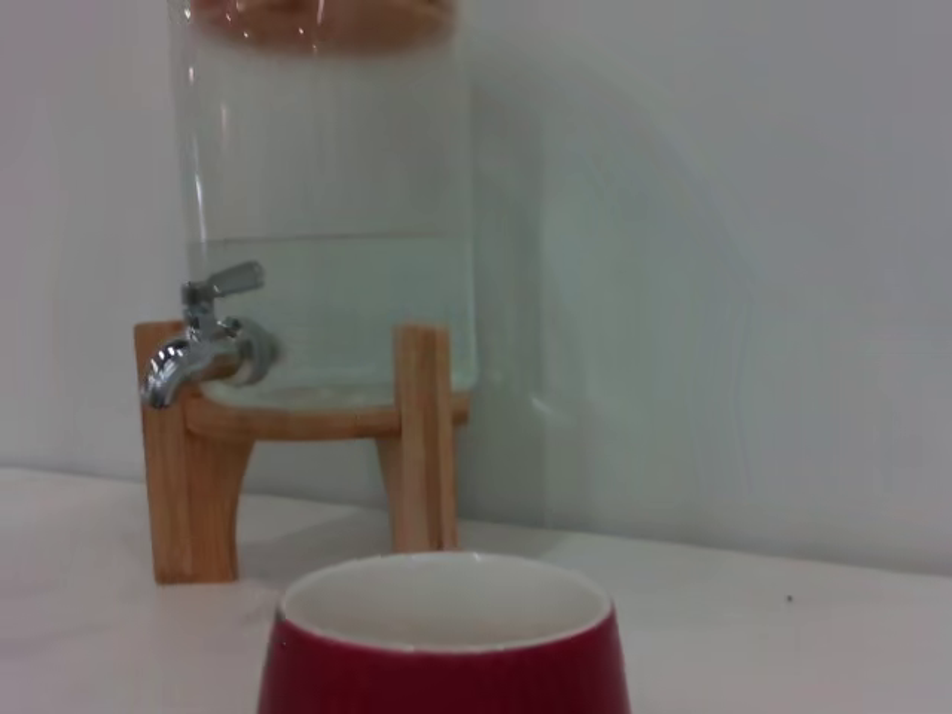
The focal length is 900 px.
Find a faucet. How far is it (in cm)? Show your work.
Position in the image: (201, 350)
Edge pixels: (188, 283), (214, 379)
Apparent size = √((214 - 188)² + (379 - 283)²) = 99 px
True size ≈ 4.5 cm
Distance = focal length × true size / apparent size = 900 × 4.5 / 99 = 40.9 cm
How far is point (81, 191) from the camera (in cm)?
73.0
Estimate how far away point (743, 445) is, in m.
0.521
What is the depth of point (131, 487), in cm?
72.8
